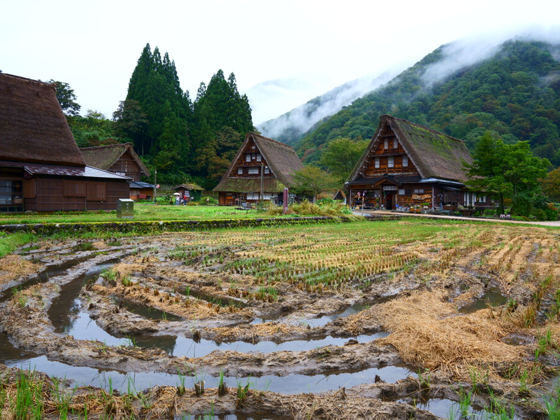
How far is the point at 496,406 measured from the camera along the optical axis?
7.29 feet

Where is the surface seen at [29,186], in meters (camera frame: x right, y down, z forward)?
(-11.65, -1.09, 16.83)

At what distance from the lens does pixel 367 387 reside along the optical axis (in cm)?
248

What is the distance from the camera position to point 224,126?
1739 inches

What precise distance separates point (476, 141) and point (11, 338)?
4579 centimetres

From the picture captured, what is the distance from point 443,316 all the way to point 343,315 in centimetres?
110

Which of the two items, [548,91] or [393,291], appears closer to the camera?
[393,291]

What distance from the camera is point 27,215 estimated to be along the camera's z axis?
15085 millimetres

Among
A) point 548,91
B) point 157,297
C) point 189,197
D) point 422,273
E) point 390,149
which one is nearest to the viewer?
point 157,297

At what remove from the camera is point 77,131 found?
41.3 meters

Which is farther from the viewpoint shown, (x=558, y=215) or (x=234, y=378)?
(x=558, y=215)

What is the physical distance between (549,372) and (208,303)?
11.0ft

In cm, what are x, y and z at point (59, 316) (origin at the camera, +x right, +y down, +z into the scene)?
(-244, 118, 400)

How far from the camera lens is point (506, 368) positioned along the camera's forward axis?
8.74 feet

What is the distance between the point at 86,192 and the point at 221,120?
2929cm

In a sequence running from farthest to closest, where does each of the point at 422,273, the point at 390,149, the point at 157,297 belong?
1. the point at 390,149
2. the point at 422,273
3. the point at 157,297

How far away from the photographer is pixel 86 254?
7.73 meters

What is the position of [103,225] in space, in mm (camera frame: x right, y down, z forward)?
(-5457, 475, 11126)

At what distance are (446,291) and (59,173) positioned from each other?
18.0 m

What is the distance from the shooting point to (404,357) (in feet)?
9.63

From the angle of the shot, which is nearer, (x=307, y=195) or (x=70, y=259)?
(x=70, y=259)

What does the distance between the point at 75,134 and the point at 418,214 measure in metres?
37.9

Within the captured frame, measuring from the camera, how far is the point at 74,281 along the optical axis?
5558 millimetres
